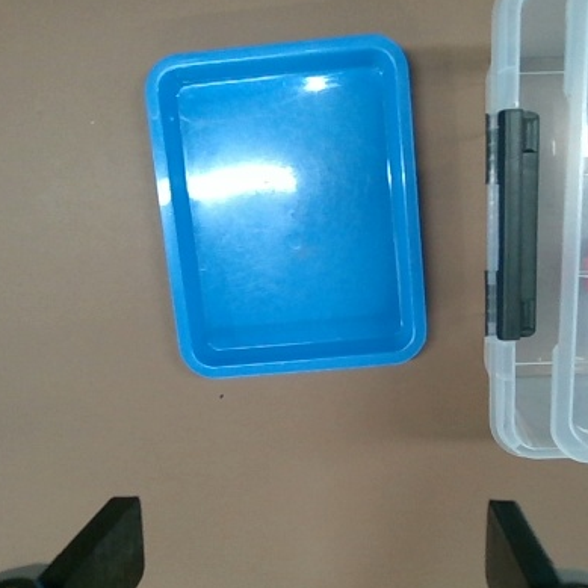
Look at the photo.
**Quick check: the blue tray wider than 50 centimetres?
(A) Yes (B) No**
B

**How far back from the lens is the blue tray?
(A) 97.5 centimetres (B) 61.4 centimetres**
B

